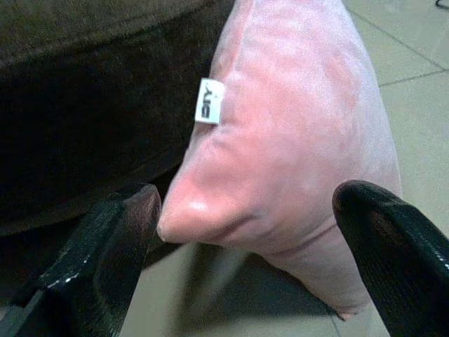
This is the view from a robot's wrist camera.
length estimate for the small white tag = 30 millimetres
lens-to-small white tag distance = 181 millimetres
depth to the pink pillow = 172 millimetres
